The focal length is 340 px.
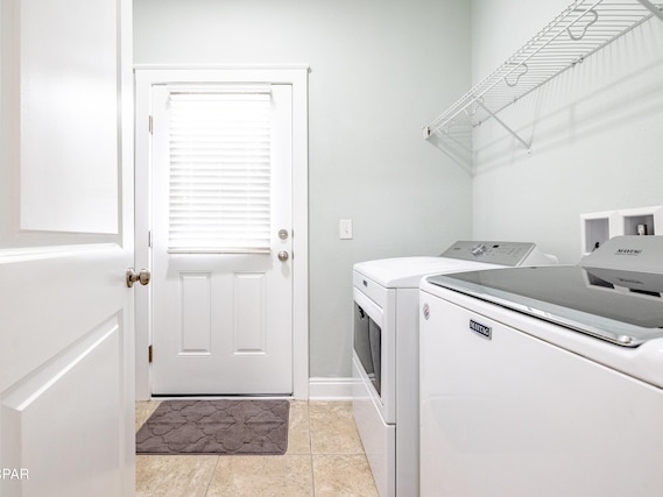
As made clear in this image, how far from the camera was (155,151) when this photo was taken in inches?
80.1

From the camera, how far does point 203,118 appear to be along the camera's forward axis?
2058 millimetres

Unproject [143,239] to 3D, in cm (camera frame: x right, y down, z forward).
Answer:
(-116, -6, 202)

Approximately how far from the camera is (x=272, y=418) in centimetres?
185

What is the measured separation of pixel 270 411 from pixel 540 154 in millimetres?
1881

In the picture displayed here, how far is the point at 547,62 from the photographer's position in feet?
4.31

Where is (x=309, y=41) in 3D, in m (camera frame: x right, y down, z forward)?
(-0.14, -1.29, 2.08)

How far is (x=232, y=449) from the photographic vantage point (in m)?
1.57

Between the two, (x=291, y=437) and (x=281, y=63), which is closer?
(x=291, y=437)

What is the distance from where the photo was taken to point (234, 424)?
5.84 feet

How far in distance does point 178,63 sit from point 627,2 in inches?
82.8

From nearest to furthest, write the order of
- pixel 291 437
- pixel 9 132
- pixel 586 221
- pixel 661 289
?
pixel 9 132 → pixel 661 289 → pixel 586 221 → pixel 291 437

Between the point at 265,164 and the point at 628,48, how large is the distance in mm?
1679

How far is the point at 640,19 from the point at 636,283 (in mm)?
863

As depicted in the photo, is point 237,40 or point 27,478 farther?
point 237,40

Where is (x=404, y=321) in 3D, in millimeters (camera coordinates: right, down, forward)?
(256, 259, 1198)

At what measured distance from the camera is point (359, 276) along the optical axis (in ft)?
5.50

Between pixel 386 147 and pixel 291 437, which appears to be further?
pixel 386 147

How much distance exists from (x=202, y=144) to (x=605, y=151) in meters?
1.96

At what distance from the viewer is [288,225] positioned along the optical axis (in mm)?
2100

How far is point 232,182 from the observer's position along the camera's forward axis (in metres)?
2.07

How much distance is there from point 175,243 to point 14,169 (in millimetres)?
1665

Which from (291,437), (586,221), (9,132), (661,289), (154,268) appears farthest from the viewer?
(154,268)
